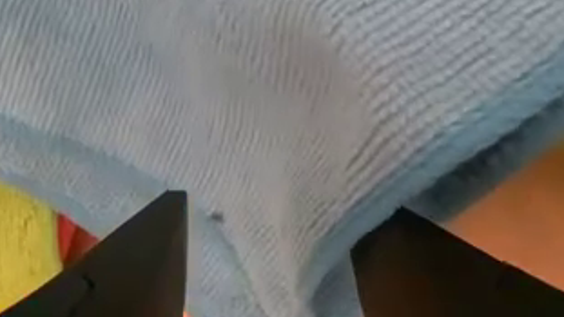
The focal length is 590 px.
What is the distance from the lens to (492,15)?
86 millimetres

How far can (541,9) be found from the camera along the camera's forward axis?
3.30 inches

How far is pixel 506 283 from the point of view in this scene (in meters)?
0.074

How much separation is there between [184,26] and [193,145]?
0.029 metres

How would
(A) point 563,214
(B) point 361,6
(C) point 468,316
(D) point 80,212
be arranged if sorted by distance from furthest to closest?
(D) point 80,212
(A) point 563,214
(B) point 361,6
(C) point 468,316

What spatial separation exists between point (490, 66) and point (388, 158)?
0.065 feet

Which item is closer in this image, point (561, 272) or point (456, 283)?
point (456, 283)

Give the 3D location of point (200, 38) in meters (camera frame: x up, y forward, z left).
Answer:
(0.024, 0.118, 0.017)

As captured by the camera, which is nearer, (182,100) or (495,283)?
(495,283)

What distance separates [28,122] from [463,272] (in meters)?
0.115

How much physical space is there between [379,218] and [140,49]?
6.5 cm

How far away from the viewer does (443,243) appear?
0.280ft

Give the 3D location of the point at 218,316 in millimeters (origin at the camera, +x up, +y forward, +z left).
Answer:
(-41, 157, 17)

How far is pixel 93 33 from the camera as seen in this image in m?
0.128

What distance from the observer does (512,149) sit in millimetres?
96

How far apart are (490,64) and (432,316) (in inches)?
1.41

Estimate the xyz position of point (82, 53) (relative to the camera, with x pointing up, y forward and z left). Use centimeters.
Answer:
(2.5, 13.2, 4.7)

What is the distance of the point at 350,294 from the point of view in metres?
0.133

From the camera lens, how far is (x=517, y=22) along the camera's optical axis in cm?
8.5

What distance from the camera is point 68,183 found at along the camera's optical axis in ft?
0.515

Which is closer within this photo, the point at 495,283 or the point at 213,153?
the point at 495,283

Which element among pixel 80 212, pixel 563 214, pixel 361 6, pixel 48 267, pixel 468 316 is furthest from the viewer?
pixel 48 267
